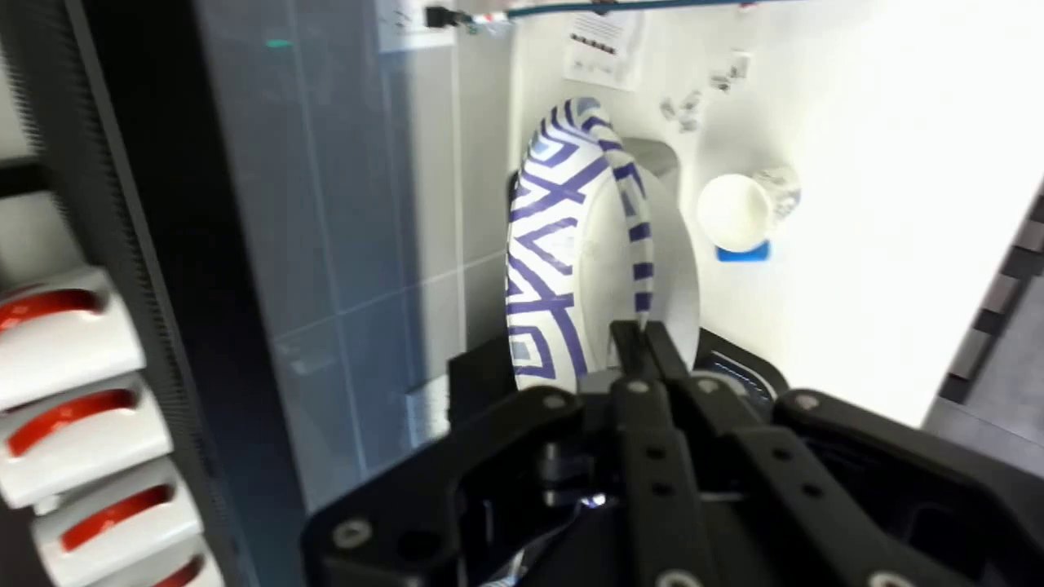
Q1. Estimate the cup located at (745, 205)'s real width, not how big it looks in the image. Measure in inches. Round it.
A1. 4

Q2. How far is the cup located at (745, 205) from where the picture was taken? Measure in inches. Round it.
A2. 28

